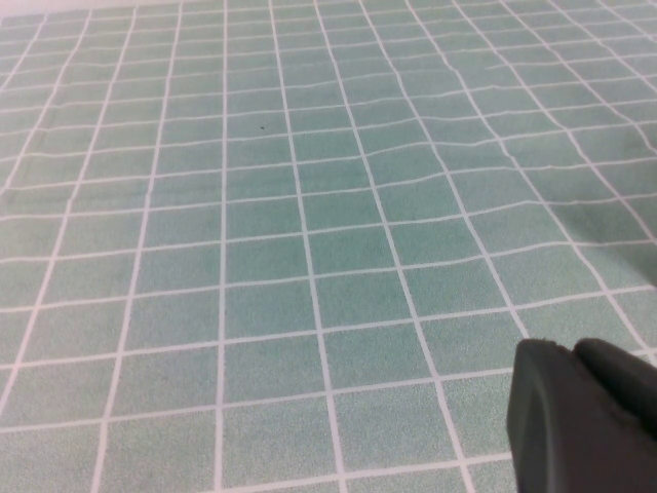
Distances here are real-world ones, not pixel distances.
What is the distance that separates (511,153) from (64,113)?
34.2cm

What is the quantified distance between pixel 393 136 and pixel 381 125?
0.02 metres

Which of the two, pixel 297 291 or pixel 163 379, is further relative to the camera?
pixel 297 291

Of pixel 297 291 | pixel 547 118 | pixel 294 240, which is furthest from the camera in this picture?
pixel 547 118

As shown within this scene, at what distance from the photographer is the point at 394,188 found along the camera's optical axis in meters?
0.40

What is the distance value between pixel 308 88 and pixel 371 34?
12.3 centimetres

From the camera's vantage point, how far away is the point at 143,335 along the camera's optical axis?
307 mm

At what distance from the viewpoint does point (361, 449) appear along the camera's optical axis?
9.96 inches

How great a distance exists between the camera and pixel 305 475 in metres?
0.24

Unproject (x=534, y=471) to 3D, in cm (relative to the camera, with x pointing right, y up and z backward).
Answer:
(2.2, -2.3, -6.7)

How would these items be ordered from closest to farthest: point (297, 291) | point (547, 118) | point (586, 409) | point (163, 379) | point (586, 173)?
point (586, 409) → point (163, 379) → point (297, 291) → point (586, 173) → point (547, 118)

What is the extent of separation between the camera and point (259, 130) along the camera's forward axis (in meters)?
0.46

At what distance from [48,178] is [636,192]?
37.6 centimetres

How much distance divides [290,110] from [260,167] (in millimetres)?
83

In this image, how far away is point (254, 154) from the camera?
17.20 inches

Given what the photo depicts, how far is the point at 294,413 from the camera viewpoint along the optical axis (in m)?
0.27

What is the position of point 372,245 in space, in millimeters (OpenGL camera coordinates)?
(27, 8, -353)

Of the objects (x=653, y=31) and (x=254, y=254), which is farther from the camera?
(x=653, y=31)

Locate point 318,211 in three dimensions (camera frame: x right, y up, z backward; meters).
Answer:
(-0.004, 0.030, -0.382)

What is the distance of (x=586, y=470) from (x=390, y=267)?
272mm

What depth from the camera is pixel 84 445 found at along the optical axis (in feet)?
0.85

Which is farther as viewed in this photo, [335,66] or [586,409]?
[335,66]

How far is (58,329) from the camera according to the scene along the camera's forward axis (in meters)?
0.31
